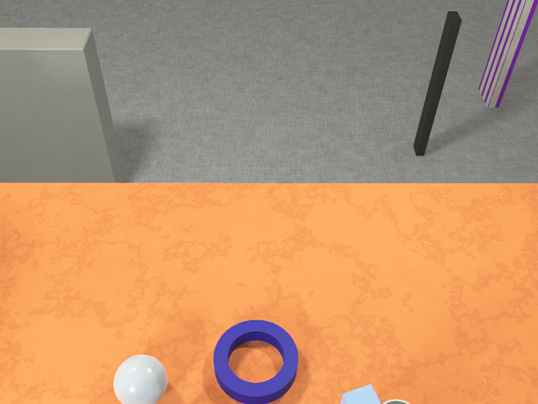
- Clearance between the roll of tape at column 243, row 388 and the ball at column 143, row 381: 6.2 cm
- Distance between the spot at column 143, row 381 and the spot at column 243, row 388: 12.8 cm
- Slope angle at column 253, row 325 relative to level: 0 deg
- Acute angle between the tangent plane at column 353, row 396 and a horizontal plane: 0 deg
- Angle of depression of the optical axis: 45 deg
